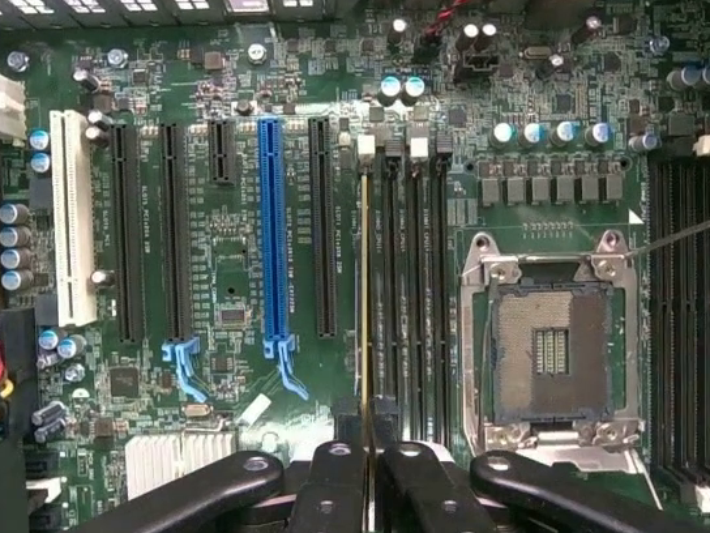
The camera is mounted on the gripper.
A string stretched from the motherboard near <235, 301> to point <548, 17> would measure 17.3 centimeters.
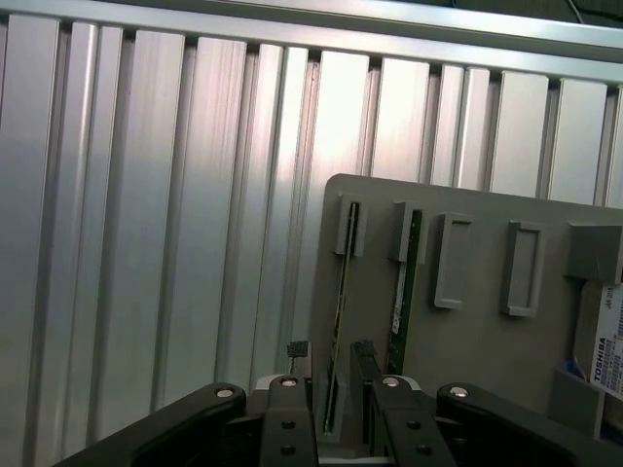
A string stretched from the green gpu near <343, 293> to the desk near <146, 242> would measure 12.9 centimeters.
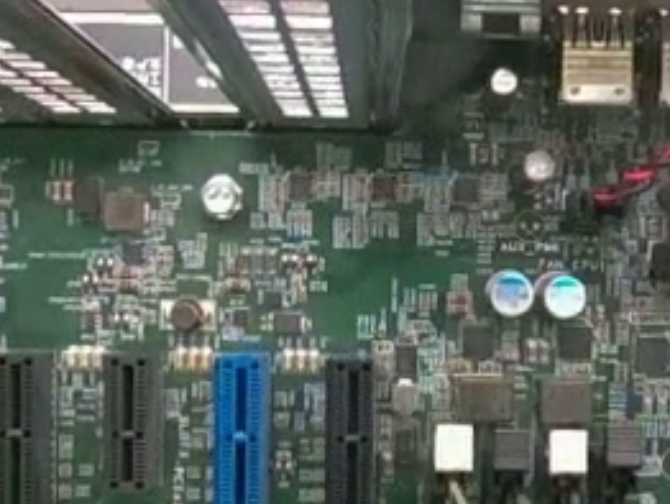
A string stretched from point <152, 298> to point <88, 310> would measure 1.2 centimeters.
